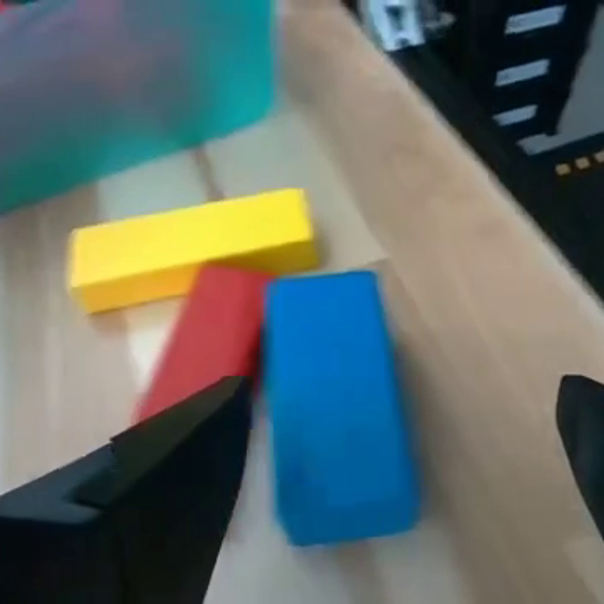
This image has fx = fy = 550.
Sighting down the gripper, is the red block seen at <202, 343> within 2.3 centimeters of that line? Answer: Nope
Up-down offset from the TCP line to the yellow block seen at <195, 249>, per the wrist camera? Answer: 1.5 centimeters up
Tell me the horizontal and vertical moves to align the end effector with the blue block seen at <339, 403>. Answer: 1.4 centimeters to the left, 0.7 centimeters down
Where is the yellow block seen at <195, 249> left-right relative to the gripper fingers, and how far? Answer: 6.1 centimeters to the left
